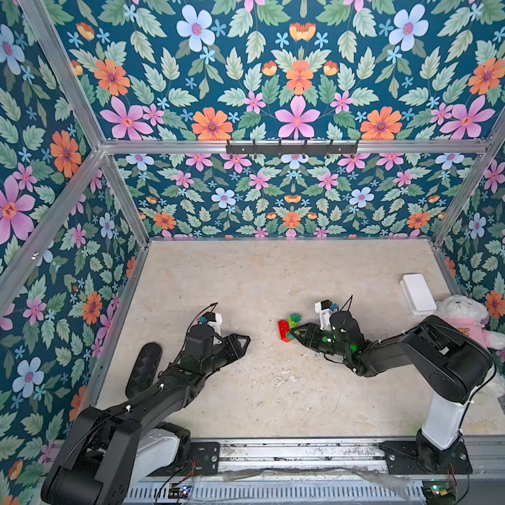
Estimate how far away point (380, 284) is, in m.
1.102
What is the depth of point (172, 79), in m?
0.807
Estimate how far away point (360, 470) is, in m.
0.737
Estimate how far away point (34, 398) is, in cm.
72.5
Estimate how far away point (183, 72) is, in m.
0.795
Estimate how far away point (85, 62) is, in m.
0.782
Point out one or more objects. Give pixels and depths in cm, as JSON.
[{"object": "black hook rail", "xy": [279, 148], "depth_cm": 94.5}]
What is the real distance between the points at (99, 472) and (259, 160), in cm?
87.6
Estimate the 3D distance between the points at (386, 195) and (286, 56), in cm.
57.5
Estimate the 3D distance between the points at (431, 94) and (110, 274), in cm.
112.6
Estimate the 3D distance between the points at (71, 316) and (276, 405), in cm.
62.0
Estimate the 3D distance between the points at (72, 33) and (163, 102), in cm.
23.5
